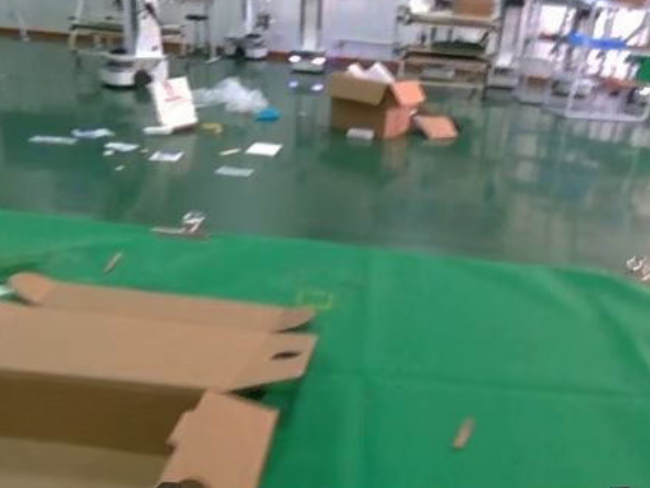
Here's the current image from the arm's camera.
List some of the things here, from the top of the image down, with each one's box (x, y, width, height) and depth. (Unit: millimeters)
open cardboard box: [328, 73, 98, 66], 3959 mm
clear plastic bag: [193, 77, 76, 38], 4632 mm
white paper sheet: [245, 142, 38, 15], 3660 mm

